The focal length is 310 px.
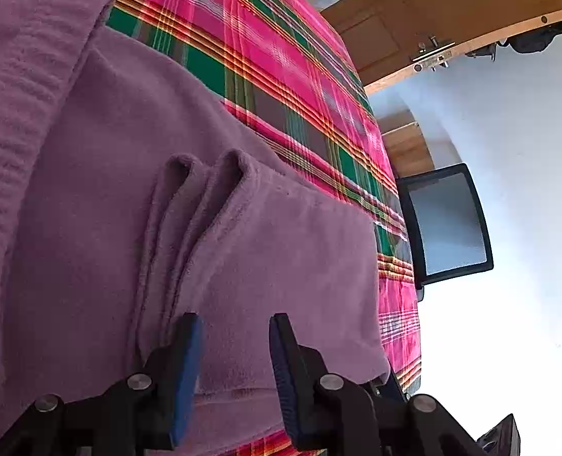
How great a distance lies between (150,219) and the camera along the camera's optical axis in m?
0.115

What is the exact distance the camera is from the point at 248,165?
13.5 cm

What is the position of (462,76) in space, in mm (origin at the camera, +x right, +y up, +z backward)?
(890, 718, -1174)

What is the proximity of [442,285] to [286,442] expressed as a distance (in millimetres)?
1163

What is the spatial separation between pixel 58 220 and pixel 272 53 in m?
0.279

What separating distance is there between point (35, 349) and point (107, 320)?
30mm

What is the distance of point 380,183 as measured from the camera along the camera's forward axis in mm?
437

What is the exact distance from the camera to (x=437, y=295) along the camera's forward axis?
1120mm

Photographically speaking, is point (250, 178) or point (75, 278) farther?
point (250, 178)

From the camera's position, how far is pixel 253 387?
13.3 centimetres

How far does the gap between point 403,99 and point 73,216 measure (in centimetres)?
159.0

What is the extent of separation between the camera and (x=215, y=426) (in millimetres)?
116

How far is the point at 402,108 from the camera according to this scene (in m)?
1.372

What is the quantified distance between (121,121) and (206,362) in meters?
0.108

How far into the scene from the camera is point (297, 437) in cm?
6.4

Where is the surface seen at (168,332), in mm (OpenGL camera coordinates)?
(-42, -40, -107)

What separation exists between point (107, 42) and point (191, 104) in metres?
0.054

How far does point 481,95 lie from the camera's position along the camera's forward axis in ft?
3.644

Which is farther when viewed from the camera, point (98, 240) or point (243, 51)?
point (243, 51)

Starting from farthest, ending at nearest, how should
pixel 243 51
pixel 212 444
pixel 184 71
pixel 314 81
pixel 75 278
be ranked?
pixel 314 81 → pixel 243 51 → pixel 184 71 → pixel 212 444 → pixel 75 278

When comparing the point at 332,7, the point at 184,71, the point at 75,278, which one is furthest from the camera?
the point at 332,7

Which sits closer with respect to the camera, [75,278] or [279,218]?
[75,278]

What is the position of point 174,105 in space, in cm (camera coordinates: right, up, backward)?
(-4.9, 6.0, -13.5)
